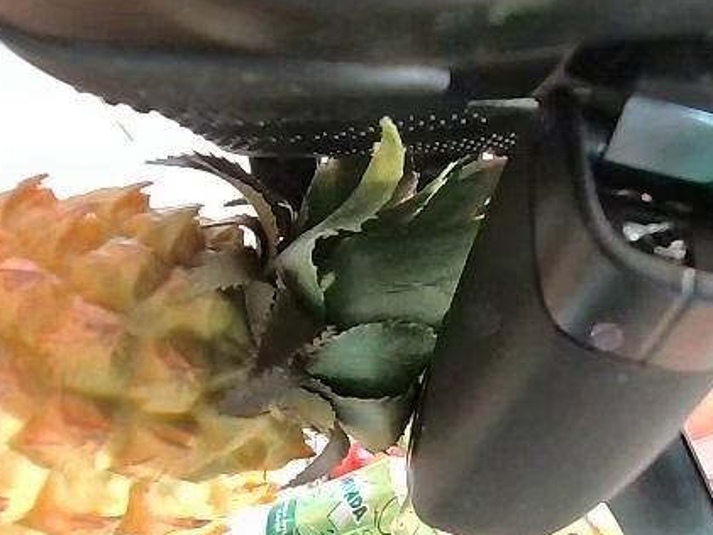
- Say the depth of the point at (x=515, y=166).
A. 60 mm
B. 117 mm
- A
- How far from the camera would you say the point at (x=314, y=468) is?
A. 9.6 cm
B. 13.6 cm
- A
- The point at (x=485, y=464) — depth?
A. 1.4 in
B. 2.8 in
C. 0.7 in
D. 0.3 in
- B
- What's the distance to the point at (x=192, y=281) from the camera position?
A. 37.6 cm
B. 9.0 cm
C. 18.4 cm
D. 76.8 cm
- B
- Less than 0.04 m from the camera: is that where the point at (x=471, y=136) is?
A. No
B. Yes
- A
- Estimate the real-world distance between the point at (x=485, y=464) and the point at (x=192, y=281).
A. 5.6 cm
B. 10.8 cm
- A
